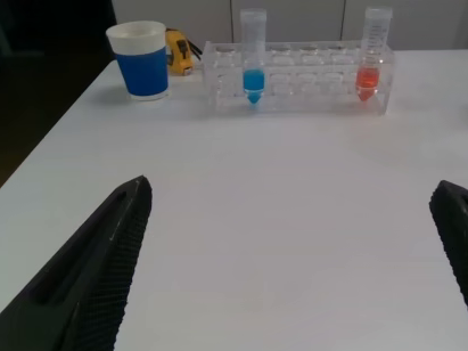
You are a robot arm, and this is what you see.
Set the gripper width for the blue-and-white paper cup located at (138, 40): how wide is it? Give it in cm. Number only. 6.3
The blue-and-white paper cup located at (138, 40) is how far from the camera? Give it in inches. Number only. 18.4
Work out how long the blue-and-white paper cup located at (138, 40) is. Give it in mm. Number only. 106
